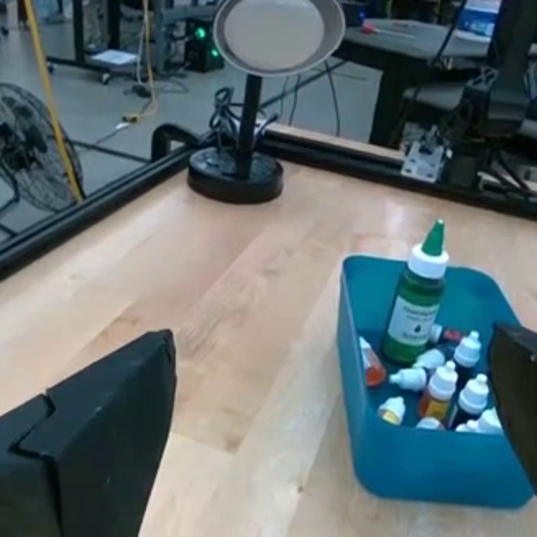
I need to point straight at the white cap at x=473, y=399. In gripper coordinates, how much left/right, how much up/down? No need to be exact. 0.11 m to the right and 0.15 m down
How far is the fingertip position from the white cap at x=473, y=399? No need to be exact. 0.26 m
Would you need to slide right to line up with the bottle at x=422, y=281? yep
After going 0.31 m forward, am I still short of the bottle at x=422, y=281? nope
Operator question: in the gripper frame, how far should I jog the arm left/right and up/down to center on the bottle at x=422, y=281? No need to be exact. 0.09 m to the right and 0.09 m down
